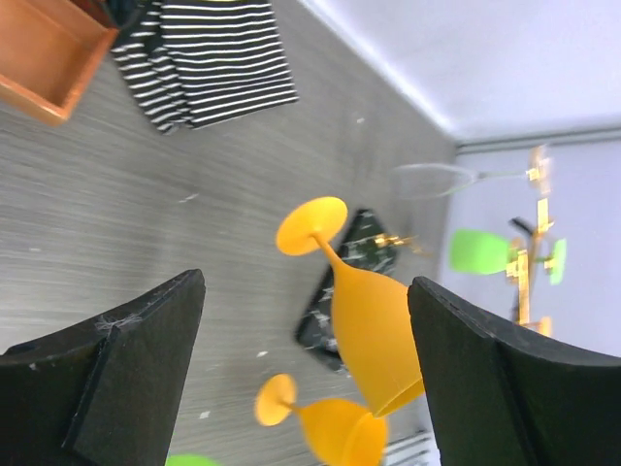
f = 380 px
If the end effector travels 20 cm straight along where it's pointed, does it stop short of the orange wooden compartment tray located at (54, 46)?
yep
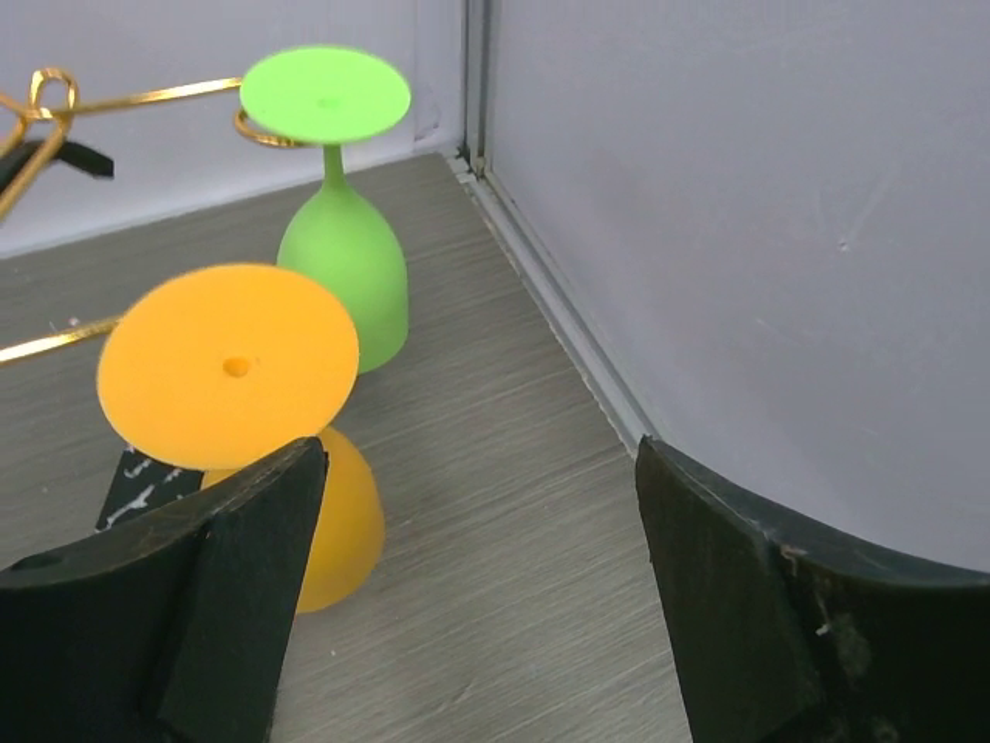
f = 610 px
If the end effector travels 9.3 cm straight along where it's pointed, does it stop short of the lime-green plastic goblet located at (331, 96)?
yep
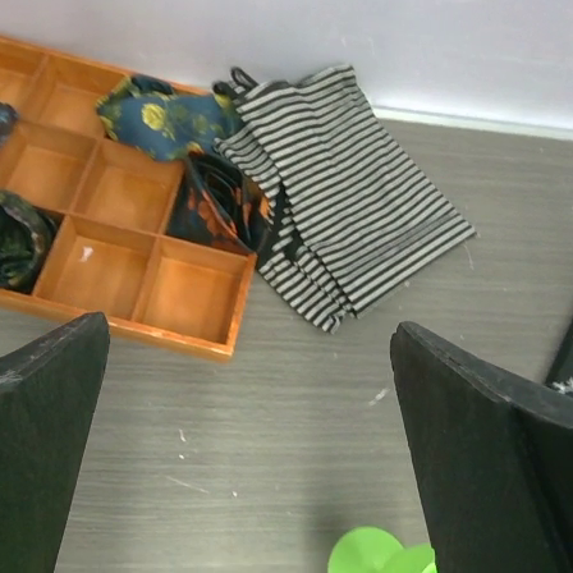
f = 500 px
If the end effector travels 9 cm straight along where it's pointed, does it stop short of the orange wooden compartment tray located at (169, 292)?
yep
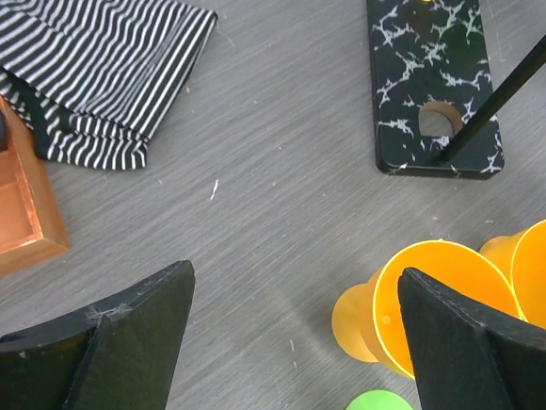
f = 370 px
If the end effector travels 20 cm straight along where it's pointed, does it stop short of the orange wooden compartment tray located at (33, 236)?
nope
